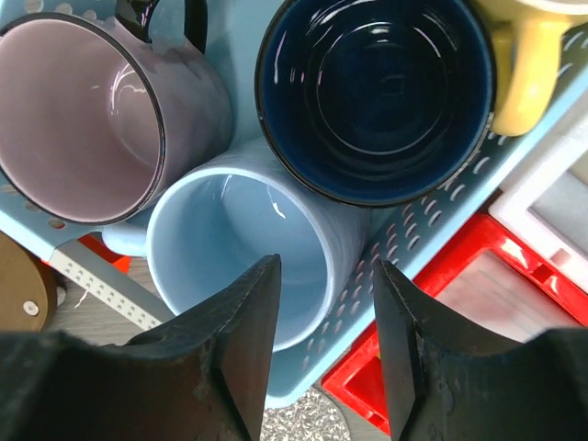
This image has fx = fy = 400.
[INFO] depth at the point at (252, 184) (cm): 25.9
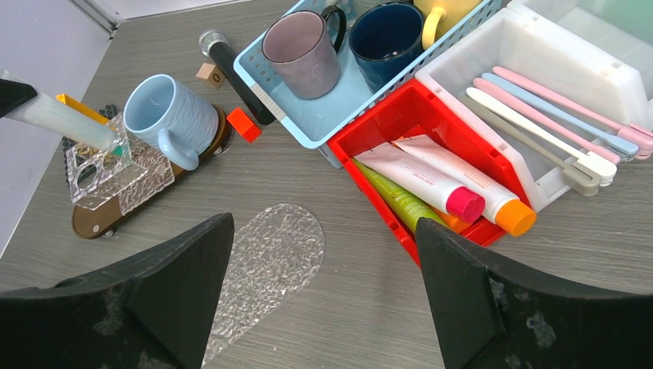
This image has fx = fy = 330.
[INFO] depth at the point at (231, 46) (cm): 60.8
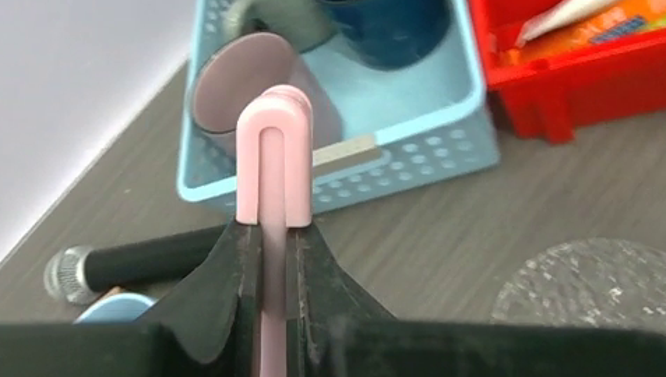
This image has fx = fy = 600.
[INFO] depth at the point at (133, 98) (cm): 61.3
